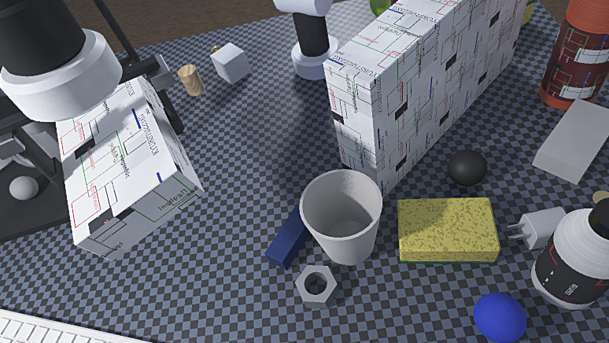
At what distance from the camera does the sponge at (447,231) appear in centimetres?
40
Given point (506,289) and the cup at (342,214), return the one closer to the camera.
point (506,289)
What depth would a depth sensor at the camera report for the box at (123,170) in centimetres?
32
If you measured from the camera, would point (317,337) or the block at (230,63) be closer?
point (317,337)
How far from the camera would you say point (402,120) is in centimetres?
41
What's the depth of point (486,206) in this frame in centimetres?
41
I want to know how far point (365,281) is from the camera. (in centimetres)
42
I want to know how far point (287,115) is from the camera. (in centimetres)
60
